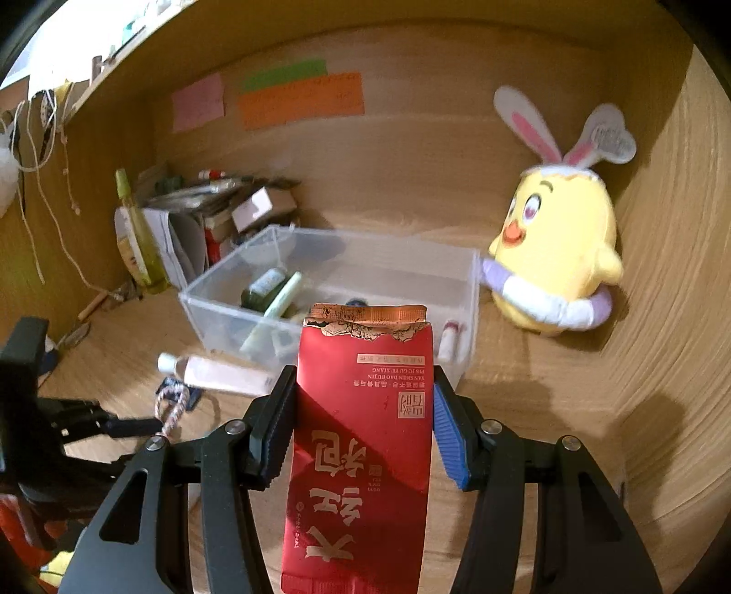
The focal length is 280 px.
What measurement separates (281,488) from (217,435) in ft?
0.441

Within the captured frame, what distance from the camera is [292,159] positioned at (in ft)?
1.246

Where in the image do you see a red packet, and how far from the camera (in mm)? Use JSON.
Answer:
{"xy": [361, 439], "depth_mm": 92}

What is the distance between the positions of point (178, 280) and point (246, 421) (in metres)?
0.392

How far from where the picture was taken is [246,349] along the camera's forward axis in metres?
0.246

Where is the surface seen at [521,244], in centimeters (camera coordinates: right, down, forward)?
(15.0, -5.5, 22.9)

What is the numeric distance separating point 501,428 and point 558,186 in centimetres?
23.4

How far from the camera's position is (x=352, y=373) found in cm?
10.4

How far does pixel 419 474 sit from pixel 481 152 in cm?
35.3

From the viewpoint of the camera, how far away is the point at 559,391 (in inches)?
8.16

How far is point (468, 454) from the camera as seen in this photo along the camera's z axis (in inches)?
2.59

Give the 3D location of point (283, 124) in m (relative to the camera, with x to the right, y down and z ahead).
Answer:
(-0.115, -0.266, 0.347)

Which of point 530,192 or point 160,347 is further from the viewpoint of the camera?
point 160,347

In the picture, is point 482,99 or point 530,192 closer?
point 530,192

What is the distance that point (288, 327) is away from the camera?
19.5cm

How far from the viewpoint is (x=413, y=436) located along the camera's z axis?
0.093 meters

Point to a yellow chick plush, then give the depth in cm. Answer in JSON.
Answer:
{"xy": [553, 256], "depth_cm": 19.9}

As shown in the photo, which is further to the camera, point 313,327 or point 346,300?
point 346,300

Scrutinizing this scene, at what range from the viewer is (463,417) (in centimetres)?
8.0
